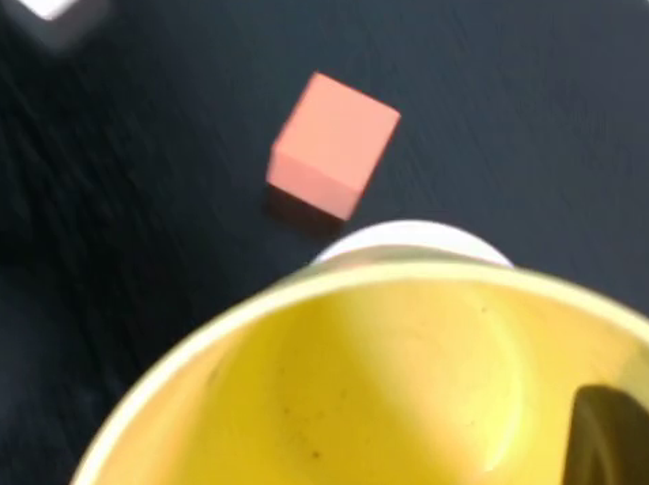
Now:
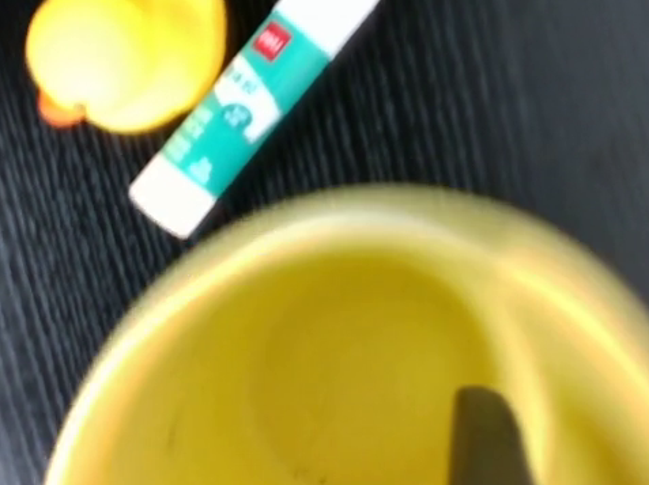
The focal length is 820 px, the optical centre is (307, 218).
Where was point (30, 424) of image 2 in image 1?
out of view
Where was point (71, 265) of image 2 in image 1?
out of view
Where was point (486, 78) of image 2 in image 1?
out of view
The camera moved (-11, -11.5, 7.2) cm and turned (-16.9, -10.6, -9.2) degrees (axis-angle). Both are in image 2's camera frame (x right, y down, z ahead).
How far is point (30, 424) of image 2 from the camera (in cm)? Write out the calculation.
Same point in image 1: out of view, so can't triangulate
Depth by eye: about 27.7 cm
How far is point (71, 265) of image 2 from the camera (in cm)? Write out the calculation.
Same point in image 1: out of view, so can't triangulate
Depth by eye: about 27.6 cm
